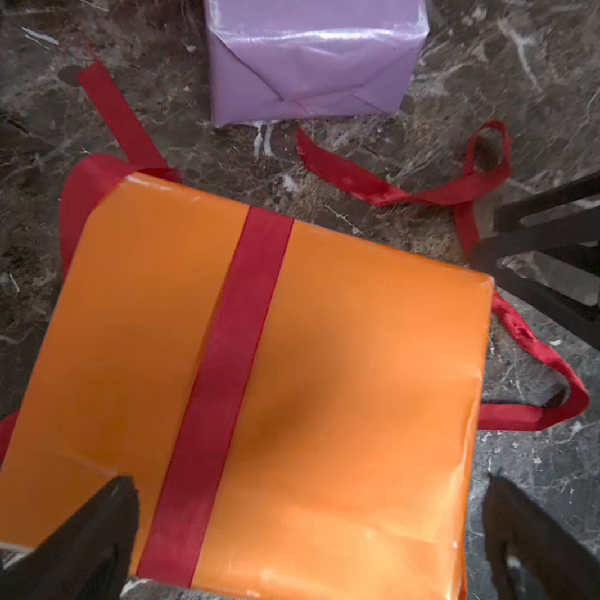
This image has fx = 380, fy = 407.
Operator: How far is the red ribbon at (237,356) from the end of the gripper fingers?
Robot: 6.4 centimeters
